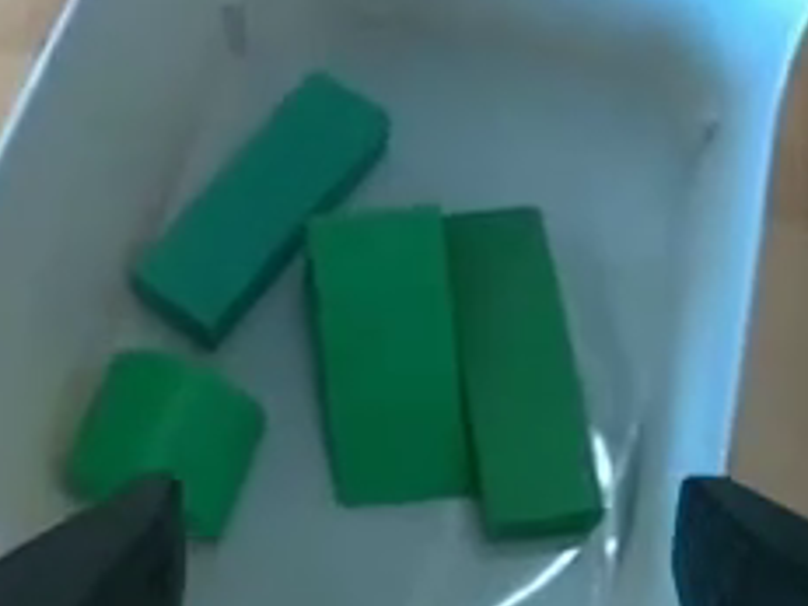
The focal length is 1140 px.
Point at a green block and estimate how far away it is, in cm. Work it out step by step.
Pixel: (211, 260)
Opposite edges: (164, 317), (361, 98)
Span in pixels = sqrt((361 - 164)**2 + (317 - 98)**2) = 295 px
Actual span ~ 7.4 cm
Depth = focal length * actual span / span in pixels = 1140 * 7.4 / 295 = 28.6 cm
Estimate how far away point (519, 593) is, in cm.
24.5
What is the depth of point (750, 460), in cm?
26.1
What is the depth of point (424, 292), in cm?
25.6
